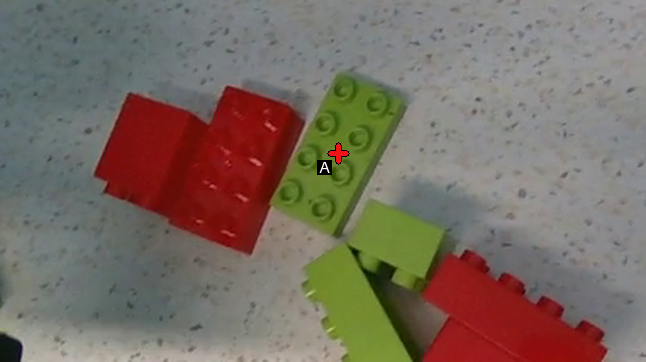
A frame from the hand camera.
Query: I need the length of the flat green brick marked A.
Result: ~2.5 inches
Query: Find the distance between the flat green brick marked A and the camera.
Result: ~10.7 inches
